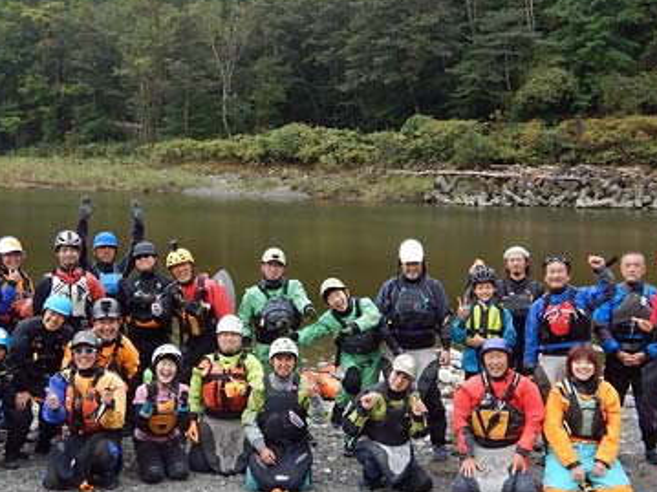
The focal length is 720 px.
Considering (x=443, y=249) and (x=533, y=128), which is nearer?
(x=443, y=249)

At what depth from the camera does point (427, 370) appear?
7.81 meters

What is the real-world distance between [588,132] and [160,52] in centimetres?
3831

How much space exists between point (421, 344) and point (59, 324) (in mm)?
3937

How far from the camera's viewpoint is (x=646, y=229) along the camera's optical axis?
1173 inches

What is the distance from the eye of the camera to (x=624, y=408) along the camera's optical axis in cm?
1062

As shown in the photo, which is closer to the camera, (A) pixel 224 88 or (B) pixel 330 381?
(B) pixel 330 381

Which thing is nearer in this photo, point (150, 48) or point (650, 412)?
point (650, 412)

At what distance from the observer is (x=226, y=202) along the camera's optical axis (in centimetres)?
4088

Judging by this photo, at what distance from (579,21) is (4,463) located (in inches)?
2065

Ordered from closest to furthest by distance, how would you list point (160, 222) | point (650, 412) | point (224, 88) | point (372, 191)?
point (650, 412) → point (160, 222) → point (372, 191) → point (224, 88)

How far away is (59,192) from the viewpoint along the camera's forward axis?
154 ft

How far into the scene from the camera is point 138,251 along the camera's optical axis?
8.29m

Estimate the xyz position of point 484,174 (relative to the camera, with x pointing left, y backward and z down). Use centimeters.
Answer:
(-920, -4267, -421)

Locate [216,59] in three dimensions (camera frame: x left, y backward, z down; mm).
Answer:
(9744, -63083, -16284)

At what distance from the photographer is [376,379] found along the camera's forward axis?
7.94m

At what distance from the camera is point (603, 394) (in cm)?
683

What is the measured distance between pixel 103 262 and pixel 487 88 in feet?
162

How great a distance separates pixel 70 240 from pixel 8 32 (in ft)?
238

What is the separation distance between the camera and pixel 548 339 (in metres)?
7.86

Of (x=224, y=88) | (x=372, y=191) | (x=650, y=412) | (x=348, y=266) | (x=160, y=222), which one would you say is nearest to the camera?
(x=650, y=412)

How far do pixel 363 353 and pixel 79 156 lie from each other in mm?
59438

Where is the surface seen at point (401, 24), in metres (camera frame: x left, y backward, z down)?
(-5.67, -56.14, -17.14)
